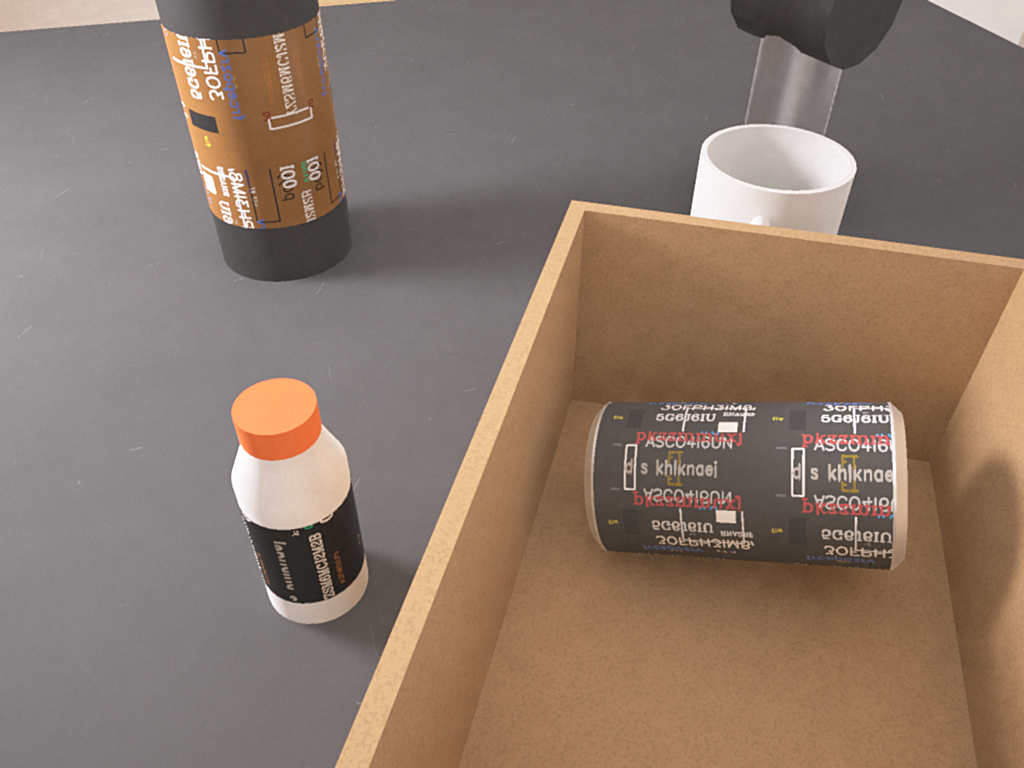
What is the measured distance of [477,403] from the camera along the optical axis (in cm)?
45.9

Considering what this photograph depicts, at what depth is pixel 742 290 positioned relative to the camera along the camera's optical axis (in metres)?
0.39

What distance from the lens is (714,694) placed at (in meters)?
0.33

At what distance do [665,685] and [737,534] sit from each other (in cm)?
6.7

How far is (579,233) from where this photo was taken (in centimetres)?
37.7

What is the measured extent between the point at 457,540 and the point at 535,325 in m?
0.10

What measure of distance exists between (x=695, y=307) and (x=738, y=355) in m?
0.04

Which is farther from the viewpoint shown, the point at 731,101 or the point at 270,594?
the point at 731,101

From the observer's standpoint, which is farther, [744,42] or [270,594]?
[744,42]

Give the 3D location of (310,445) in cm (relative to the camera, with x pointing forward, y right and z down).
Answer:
(30.3, -7.3, 2.2)

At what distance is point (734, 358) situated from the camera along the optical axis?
41.2 centimetres

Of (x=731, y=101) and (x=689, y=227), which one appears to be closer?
(x=689, y=227)

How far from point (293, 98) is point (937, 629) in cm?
42.3

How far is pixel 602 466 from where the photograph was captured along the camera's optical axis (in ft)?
1.12

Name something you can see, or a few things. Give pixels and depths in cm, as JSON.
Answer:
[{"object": "can", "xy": [750, 481], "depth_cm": 31.9}]

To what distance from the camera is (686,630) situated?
35.0 cm

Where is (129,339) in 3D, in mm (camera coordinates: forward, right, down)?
(501, -230, -27)

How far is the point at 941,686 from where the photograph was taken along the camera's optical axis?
1.089ft
